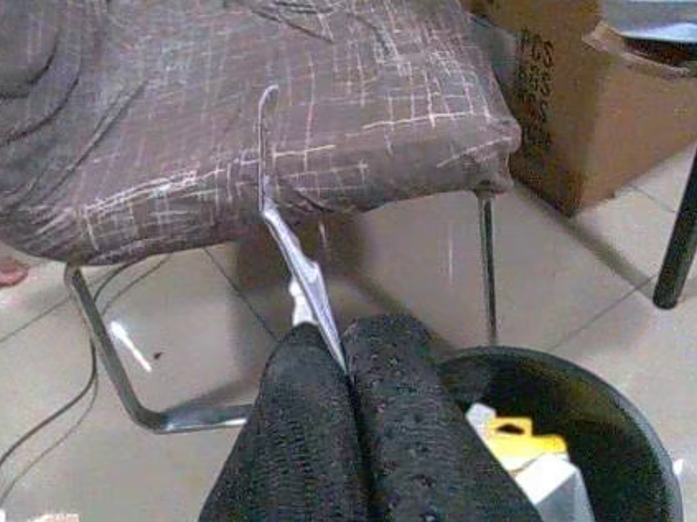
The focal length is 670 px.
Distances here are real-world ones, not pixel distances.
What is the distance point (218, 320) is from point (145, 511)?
28.8 centimetres

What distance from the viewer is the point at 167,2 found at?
756 mm

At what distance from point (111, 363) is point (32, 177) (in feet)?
0.836

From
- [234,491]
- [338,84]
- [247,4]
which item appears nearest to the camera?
[234,491]

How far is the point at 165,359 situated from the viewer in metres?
0.940

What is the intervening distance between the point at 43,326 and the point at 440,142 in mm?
747

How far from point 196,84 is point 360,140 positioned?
0.649 ft

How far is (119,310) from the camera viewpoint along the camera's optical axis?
1.008 metres

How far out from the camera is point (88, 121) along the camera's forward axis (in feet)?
2.073

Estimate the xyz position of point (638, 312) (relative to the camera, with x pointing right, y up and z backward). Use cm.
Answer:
(36.7, -6.7, -89.1)

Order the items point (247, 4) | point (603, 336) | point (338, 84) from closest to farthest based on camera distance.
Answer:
point (338, 84) < point (247, 4) < point (603, 336)

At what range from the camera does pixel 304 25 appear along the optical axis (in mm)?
668

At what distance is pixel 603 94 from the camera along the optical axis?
2.715 ft

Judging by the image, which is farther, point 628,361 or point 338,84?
point 628,361

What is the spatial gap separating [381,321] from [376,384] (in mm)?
17

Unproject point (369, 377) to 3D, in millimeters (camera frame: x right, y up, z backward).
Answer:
(2, -13, -76)

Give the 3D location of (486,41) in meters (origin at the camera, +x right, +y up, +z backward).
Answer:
(0.181, 0.290, -0.934)

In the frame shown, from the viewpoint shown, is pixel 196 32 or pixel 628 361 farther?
pixel 628 361

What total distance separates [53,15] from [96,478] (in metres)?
0.563

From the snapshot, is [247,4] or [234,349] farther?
[234,349]

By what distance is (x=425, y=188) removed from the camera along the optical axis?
55.5 cm

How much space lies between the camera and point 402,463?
0.063 m

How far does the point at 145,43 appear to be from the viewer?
0.712m
